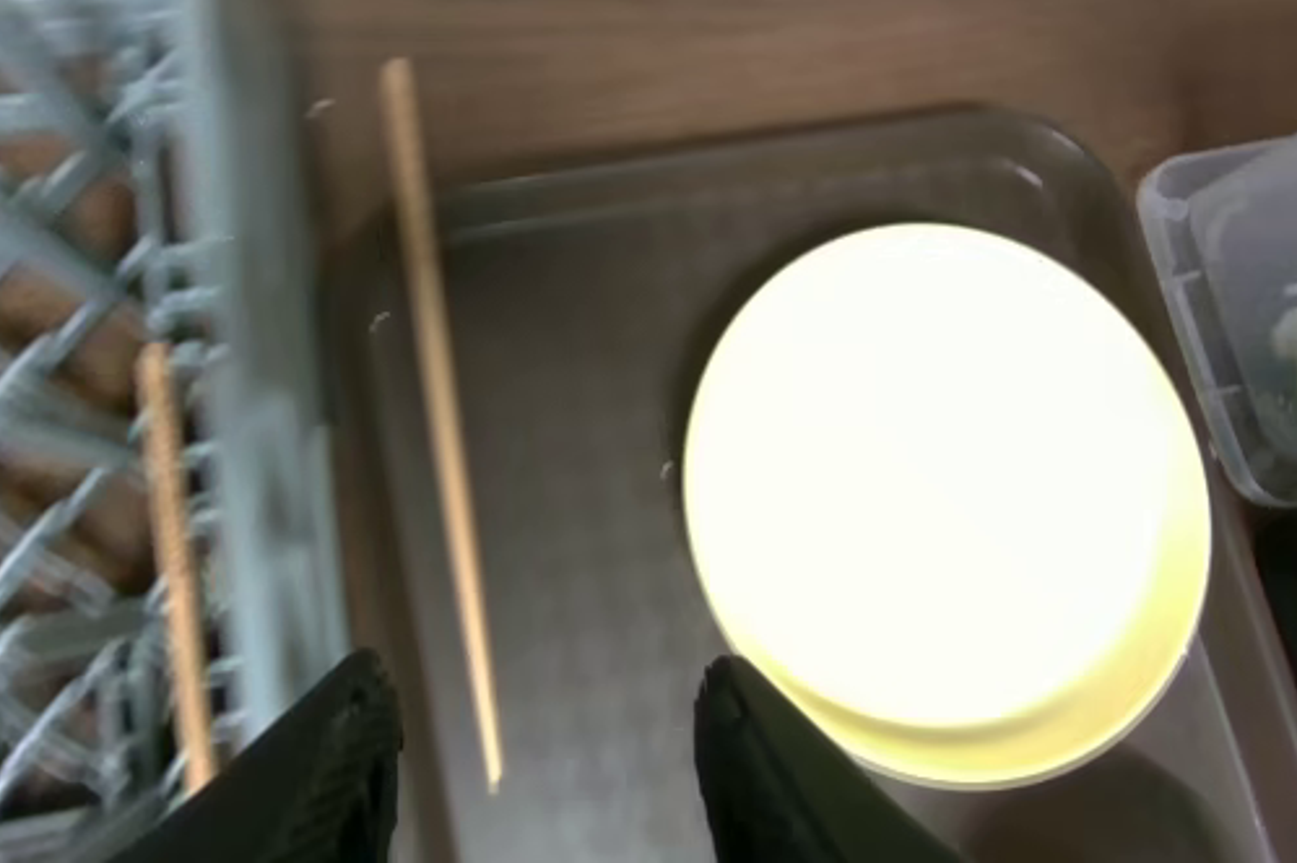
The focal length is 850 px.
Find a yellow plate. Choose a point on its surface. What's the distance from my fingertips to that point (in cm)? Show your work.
Where the fingertips would meet: pixel (541, 695), depth ≈ 9.5 cm
Yellow plate: pixel (944, 487), depth ≈ 29.8 cm
Ahead = object depth - fingertip depth = 29.8 - 9.5 = 20.3 cm
Right of the fingertips ≈ 14.1 cm
Down from the fingertips ≈ -0.1 cm
Straight-line distance = sqrt(ahead^2 + right^2 + down^2) = sqrt(20.3^2 + 14.1^2 + (-0.1)^2) = 24.7 cm
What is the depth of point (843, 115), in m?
0.327
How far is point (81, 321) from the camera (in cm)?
26.7
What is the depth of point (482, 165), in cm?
30.6
